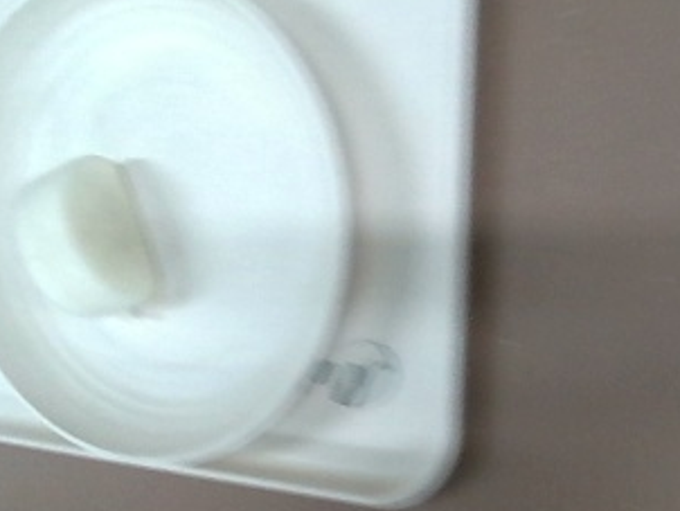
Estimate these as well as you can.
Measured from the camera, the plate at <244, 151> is 36.1 cm away.
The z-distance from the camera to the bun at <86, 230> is 35.7 cm.
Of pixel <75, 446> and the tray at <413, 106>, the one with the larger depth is pixel <75, 446>.
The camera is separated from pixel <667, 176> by 29.0 cm.
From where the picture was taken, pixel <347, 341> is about 34.2 cm away.
